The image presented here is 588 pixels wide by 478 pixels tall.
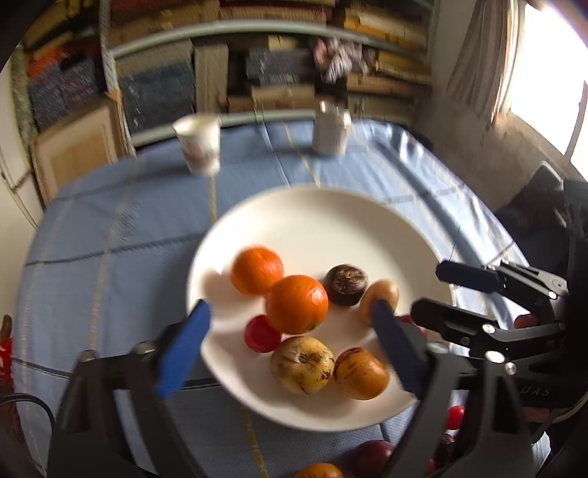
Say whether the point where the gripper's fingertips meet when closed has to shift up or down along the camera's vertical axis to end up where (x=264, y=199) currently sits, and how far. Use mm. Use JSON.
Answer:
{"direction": "up", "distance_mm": 83}

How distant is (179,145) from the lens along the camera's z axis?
38.2cm

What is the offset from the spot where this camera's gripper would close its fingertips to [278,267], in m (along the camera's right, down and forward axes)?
(-0.010, -0.015, 0.053)

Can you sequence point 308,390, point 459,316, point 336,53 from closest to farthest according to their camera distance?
point 459,316 < point 308,390 < point 336,53

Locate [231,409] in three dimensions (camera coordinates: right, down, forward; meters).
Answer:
(-0.048, 0.135, 0.142)

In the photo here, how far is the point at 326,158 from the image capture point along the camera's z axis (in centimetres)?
38.7

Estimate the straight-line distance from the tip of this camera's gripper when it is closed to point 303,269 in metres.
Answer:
0.101

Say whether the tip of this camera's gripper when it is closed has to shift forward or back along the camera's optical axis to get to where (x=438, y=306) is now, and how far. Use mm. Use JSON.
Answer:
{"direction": "back", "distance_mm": 24}

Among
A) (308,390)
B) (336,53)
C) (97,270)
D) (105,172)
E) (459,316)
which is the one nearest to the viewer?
(459,316)

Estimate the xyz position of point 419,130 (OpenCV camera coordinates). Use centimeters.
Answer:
(96.8, -84.8, 135.9)

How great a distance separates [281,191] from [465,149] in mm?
1506

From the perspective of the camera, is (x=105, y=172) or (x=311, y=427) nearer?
(x=311, y=427)

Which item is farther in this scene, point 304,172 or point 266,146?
point 266,146

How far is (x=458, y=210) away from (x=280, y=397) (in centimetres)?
40.6

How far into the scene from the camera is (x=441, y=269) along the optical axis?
148 millimetres

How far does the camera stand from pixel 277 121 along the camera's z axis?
111.8 centimetres

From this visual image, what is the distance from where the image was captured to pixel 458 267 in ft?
0.450

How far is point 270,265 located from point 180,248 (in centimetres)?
12.6

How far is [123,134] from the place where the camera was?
76.7 cm

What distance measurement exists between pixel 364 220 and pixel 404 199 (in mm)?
126

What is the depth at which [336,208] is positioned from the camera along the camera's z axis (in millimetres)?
268

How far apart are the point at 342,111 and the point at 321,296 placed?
0.323 meters

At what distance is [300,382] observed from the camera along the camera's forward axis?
0.127 m

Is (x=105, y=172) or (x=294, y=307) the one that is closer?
(x=294, y=307)

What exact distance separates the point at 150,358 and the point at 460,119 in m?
1.702

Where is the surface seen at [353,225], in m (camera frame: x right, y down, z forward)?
(0.075, -0.020, 0.265)

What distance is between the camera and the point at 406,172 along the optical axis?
0.378 m
